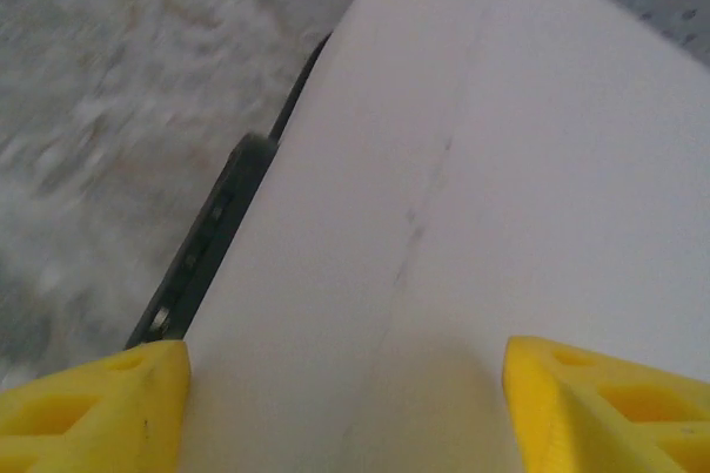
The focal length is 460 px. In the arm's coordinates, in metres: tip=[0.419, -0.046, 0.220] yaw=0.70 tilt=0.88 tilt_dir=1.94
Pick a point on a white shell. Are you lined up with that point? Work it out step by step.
White shell: at (487, 144)
Where the gripper would land, going straight down: (333, 365)
Offset right in the image ≈ 0.045 m
Offset up in the image ≈ 0.059 m
Image right, in the arm's axes = (cos(yaw), sin(yaw)) = (cos(0.70), sin(0.70)) = (0.765, 0.644)
Image up, in the arm's axes = (-sin(yaw), cos(yaw)) = (-0.644, 0.765)
Move = offset right · image right + offset up · image up = 0.045 · (0.765, 0.644) + 0.059 · (-0.644, 0.765) = (-0.004, 0.074) m
Goal = tip + move = (0.419, -0.046) + (-0.004, 0.074) = (0.415, 0.028) m
Length of the move = √((-0.004)² + 0.074²) = 0.074 m
Lined up (within 0.02 m)? 0.074 ≥ 0.02, so no
